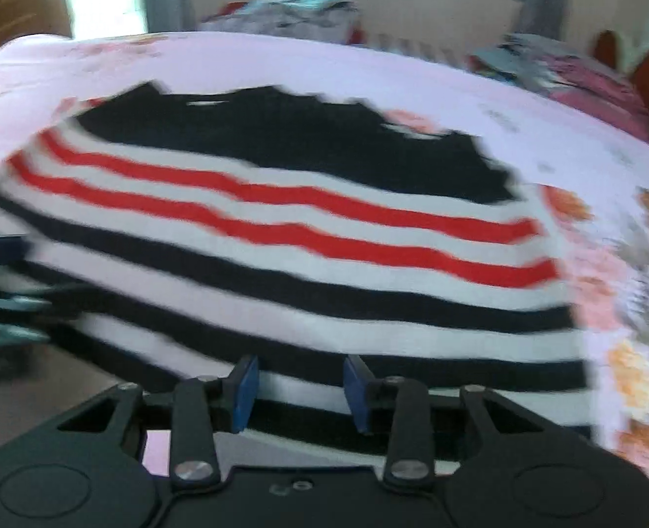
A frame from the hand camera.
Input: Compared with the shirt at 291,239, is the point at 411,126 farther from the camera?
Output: yes
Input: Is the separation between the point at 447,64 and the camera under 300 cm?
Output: yes
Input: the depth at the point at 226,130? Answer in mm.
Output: approx. 290 mm
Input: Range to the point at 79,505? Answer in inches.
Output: approx. 1.5 in
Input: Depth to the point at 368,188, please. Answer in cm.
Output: approx. 24.6 cm
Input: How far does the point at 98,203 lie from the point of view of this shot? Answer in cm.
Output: approx. 21.4 cm
